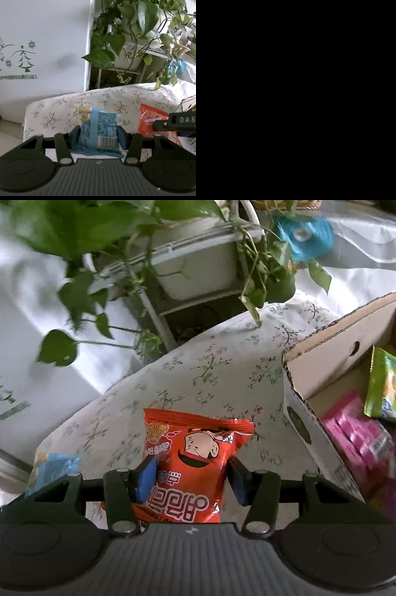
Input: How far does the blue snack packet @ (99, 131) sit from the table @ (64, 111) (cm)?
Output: 17.7 cm or so.
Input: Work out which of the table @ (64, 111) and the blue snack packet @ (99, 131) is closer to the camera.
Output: That would be the blue snack packet.
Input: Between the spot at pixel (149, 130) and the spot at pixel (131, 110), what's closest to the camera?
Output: The spot at pixel (149, 130) is nearer.
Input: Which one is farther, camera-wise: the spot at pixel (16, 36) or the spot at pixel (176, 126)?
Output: Probably the spot at pixel (16, 36).
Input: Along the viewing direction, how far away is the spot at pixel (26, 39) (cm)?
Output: The camera is 21.9 cm from the spot at pixel (26, 39).
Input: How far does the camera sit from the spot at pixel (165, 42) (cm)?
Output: The camera is 23.3 cm from the spot at pixel (165, 42).
